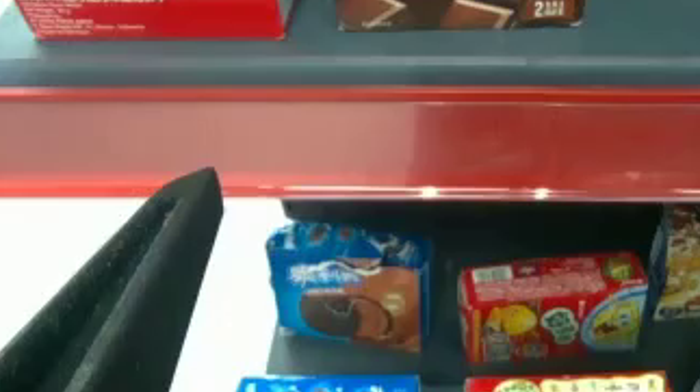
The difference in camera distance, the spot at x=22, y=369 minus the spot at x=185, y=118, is -162 millimetres.
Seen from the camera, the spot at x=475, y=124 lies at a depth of 234 millimetres.
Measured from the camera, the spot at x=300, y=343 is 603 millimetres away.
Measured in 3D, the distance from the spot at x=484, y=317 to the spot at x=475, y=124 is 343 millimetres.
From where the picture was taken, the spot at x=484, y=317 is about 549 millimetres away.
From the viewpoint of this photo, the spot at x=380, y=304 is 565 millimetres away.
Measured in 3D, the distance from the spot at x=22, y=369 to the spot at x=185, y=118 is 169 millimetres.
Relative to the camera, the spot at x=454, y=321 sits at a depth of 595 millimetres.
